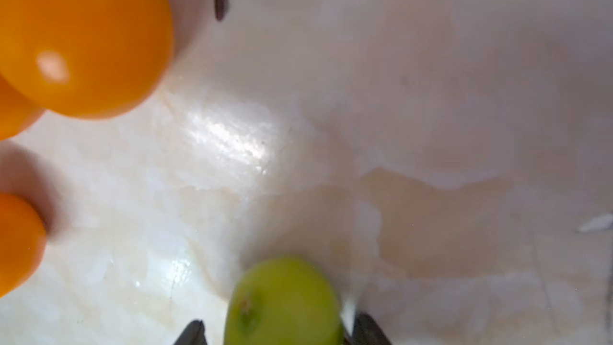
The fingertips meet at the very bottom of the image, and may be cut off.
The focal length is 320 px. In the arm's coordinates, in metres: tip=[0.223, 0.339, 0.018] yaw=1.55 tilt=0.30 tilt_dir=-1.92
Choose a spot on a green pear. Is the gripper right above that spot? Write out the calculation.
Green pear: at (280, 334)
Going straight down, the gripper lands at: (275, 335)
Error right in the picture: about 0.005 m
Error up in the picture: about 0.017 m
Picture right, in the arm's axes = (cos(yaw), sin(yaw)) = (cos(1.55), sin(1.55)) = (0.021, 1.000)
Picture up, in the arm's axes = (-sin(yaw), cos(yaw)) = (-1.000, 0.021)
Move = error right * picture right + error up * picture up = 0.005 * (0.021, 1.000) + 0.017 * (-1.000, 0.021) = (-0.017, 0.005) m
New position = tip + move = (0.223, 0.339) + (-0.017, 0.005) = (0.206, 0.344) m
Length of the move = sqrt((-0.017)^2 + 0.005^2) = 0.018 m
Lined up (within 0.02 m)? 0.018 < 0.02, so yes
